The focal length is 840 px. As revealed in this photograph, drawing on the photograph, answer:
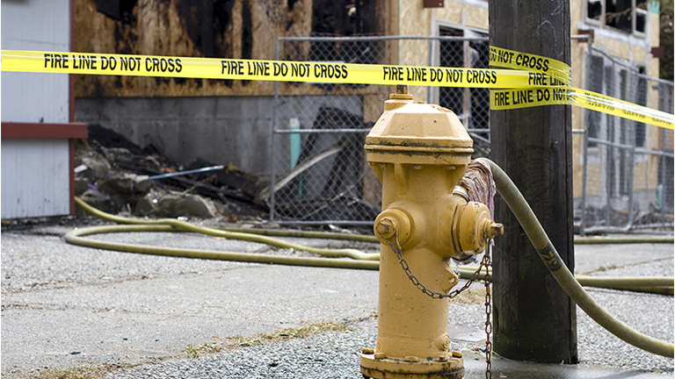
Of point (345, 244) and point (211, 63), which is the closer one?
point (211, 63)

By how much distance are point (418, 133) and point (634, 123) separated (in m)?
11.3

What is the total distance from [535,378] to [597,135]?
36.7 ft

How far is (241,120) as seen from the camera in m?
13.2

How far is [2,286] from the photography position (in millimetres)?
5840

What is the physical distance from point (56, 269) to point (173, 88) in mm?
7451

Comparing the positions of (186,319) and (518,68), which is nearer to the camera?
(518,68)

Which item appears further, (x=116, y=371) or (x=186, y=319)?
(x=186, y=319)

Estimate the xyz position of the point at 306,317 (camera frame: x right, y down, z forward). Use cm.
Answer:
(-18, 76, 497)

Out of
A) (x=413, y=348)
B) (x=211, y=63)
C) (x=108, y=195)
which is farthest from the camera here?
(x=108, y=195)

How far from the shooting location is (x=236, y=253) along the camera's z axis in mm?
7312

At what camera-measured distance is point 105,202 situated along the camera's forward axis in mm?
11055

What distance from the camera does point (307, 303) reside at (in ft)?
17.8

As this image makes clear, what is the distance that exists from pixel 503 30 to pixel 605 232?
7.97 meters

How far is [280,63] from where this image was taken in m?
4.35

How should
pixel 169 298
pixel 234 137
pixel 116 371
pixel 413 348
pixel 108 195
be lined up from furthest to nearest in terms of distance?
pixel 234 137, pixel 108 195, pixel 169 298, pixel 116 371, pixel 413 348

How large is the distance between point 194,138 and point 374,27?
11.7 ft

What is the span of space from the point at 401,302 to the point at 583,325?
2.75 meters

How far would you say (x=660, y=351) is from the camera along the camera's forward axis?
404 cm

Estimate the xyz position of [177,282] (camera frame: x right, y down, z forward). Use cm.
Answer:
(-118, 69, 616)

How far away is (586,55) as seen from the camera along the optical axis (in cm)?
1070

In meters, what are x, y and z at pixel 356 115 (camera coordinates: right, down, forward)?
(0.28, -1.09, 12.36)

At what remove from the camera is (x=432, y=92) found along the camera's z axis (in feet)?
40.5
